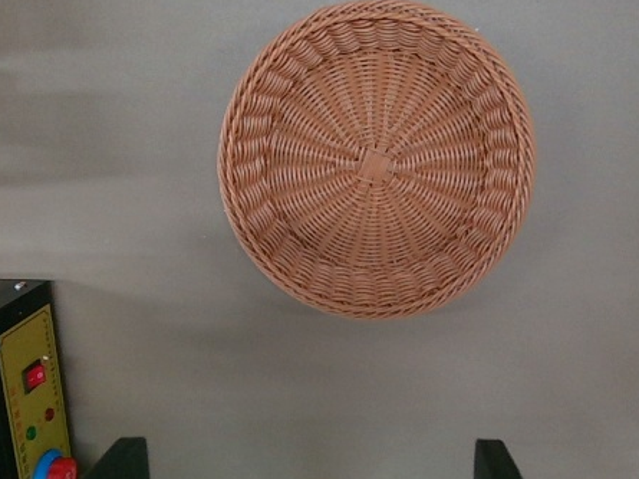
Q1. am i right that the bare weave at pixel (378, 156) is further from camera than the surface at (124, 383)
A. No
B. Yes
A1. A

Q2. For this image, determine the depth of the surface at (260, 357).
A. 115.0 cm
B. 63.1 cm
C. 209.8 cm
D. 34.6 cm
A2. B

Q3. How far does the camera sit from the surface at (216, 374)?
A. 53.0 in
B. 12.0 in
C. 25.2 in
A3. C

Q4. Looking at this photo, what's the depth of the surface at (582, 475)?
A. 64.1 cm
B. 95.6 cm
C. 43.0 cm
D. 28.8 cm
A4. A

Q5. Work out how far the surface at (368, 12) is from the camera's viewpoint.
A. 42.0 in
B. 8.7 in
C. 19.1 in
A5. C

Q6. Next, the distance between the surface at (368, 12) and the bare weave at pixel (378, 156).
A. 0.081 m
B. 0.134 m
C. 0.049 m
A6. B

